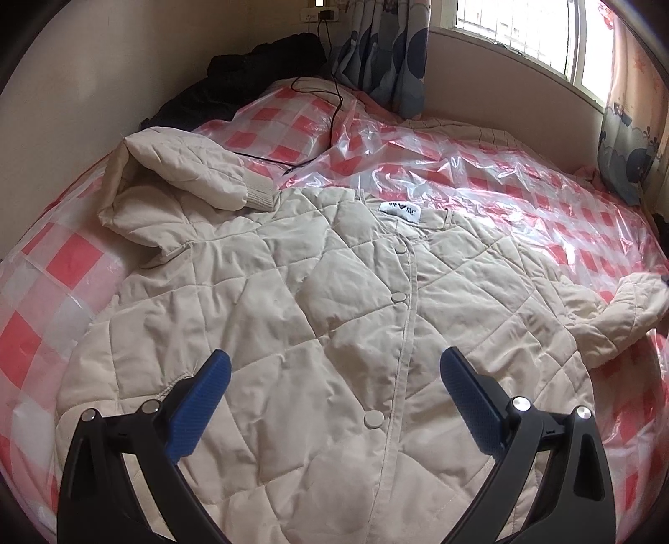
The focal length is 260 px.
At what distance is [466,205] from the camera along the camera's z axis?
0.449m

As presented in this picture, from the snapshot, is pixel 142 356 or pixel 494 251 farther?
pixel 494 251

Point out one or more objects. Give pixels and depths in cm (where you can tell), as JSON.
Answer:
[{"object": "black cable", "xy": [340, 102]}, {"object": "cream quilted jacket", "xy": [334, 314], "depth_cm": 23.4}, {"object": "black garment", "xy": [250, 70], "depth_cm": 47.4}, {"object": "red-and-white checked plastic sheet", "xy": [501, 167], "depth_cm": 54.0}, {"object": "window", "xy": [522, 33]}]

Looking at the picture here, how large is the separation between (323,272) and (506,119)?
1011mm

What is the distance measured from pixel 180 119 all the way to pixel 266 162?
24.7 cm

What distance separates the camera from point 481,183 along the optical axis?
0.515 meters

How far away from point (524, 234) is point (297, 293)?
0.437 m

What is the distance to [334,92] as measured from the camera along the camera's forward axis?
1.907ft

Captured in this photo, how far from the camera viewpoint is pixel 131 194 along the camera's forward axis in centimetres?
20.5

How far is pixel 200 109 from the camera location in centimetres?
43.3

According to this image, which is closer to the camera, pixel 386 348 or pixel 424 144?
pixel 386 348

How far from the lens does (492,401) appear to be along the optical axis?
0.216 feet

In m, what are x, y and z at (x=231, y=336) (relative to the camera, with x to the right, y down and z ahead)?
(-0.087, 0.048, 0.201)

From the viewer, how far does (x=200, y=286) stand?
220mm

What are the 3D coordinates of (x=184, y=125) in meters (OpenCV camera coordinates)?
(-0.329, -0.336, 0.419)

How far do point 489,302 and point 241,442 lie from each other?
0.280 m

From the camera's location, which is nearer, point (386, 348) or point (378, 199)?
point (386, 348)

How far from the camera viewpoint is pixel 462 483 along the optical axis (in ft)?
0.376
